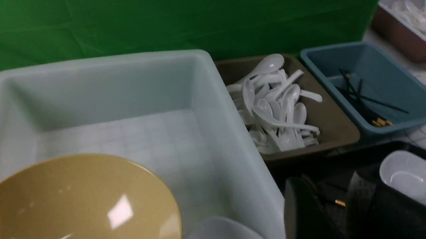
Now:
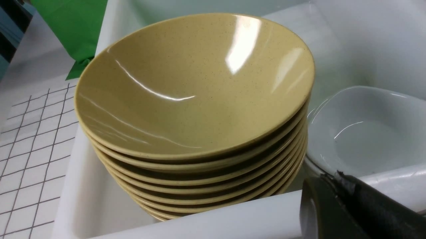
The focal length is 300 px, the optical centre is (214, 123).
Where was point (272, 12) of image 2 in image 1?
[156, 113]
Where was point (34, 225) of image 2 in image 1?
out of view
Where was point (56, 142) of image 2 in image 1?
out of view
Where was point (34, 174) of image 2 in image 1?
out of view
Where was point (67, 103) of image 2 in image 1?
out of view
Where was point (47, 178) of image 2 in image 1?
out of view
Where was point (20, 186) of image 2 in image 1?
out of view
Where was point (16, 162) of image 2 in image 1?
out of view
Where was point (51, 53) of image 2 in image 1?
out of view
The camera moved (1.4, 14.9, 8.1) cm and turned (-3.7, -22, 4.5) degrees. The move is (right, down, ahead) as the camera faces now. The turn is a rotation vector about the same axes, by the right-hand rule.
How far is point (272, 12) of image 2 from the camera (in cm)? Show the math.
In image 1: (156, 113)
Lens distortion: small
With the camera's turn undone = (156, 113) rotated by (3.7, 22, -4.5) degrees = (271, 93)
Parallax in y = 93 - 12 = 81 px
Pixels from centre = 93 - 123 = -30 px
Depth = (focal length · move down - pixels from centre · move ahead) / parallax = (300 · 14.9 - (-30) · 8.1) / 81 = (4470 - (-243)) / 81 = 4713 / 81 = 58.2 cm
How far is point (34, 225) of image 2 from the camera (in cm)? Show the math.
In image 1: out of view, so can't triangulate
Depth ≈ 41.7 cm
